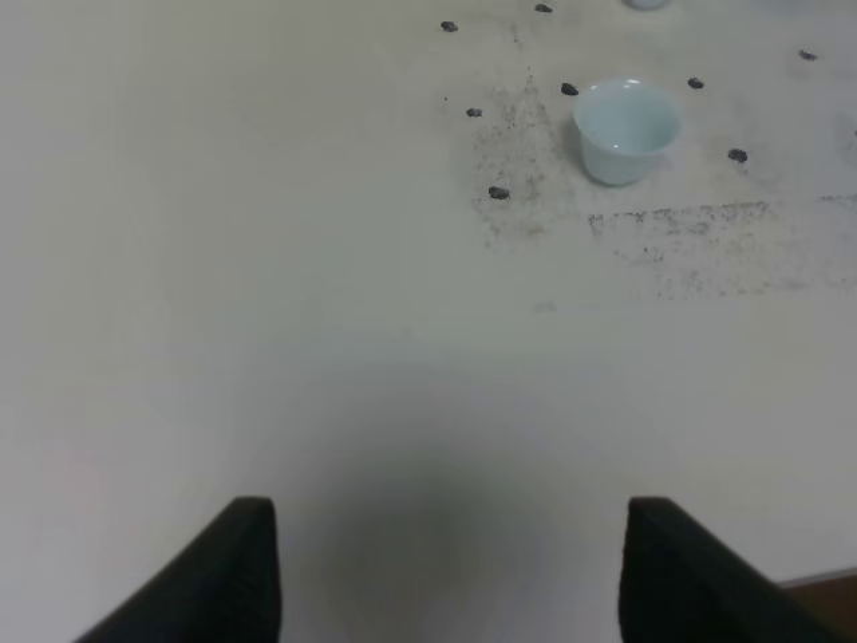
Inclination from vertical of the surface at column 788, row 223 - 90°
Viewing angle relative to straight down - 34°
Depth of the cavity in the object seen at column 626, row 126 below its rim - 1.1 inches
